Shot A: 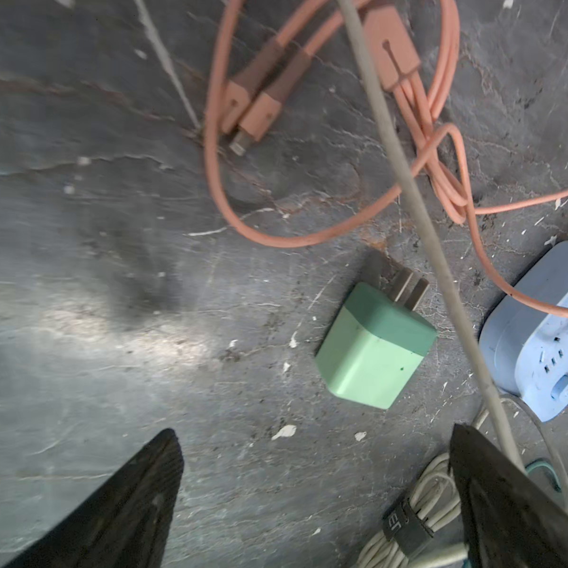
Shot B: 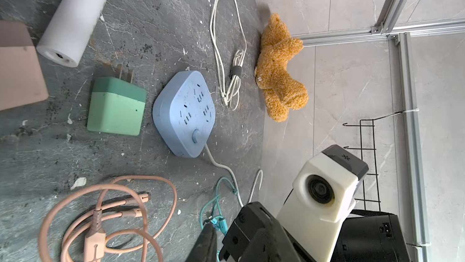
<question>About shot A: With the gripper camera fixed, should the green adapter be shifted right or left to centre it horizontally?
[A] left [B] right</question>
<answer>A</answer>
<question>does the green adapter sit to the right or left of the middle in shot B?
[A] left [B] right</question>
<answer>A</answer>
